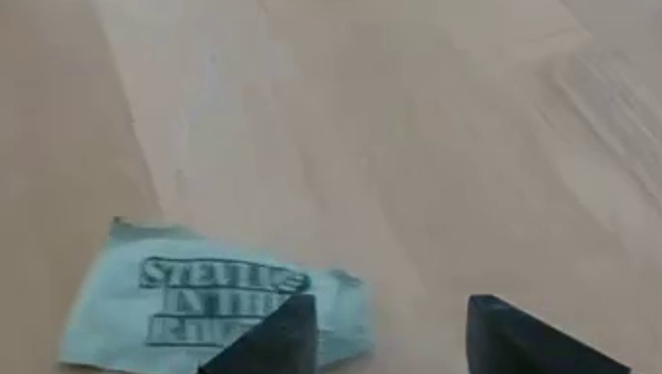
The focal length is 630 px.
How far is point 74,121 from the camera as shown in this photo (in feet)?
0.503

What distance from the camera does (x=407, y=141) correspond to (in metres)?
0.160

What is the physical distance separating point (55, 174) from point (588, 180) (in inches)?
5.03

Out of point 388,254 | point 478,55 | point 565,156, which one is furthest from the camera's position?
point 478,55

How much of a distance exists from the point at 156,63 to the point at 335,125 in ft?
0.170

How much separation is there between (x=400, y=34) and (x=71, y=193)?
0.338ft

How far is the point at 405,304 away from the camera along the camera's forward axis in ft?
0.423

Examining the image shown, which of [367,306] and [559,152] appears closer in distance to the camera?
[367,306]

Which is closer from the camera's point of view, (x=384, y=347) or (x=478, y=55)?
(x=384, y=347)

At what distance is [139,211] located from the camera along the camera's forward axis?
138mm

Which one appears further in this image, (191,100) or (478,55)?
(478,55)

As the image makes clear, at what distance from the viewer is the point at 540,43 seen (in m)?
0.191

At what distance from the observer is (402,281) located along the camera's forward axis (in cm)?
13.3

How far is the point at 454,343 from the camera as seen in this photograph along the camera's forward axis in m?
0.125

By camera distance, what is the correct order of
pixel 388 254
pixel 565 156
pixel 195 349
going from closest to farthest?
pixel 195 349
pixel 388 254
pixel 565 156

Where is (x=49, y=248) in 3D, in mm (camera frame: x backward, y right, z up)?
(-130, -59, -13)

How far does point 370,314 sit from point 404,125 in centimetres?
5.6

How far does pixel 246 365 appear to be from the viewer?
0.076m

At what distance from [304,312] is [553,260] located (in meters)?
0.069

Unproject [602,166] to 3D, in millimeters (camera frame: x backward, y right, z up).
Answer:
(-160, 69, 5)

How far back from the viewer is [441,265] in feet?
0.447

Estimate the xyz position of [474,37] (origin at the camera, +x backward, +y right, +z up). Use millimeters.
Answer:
(-190, 43, 44)
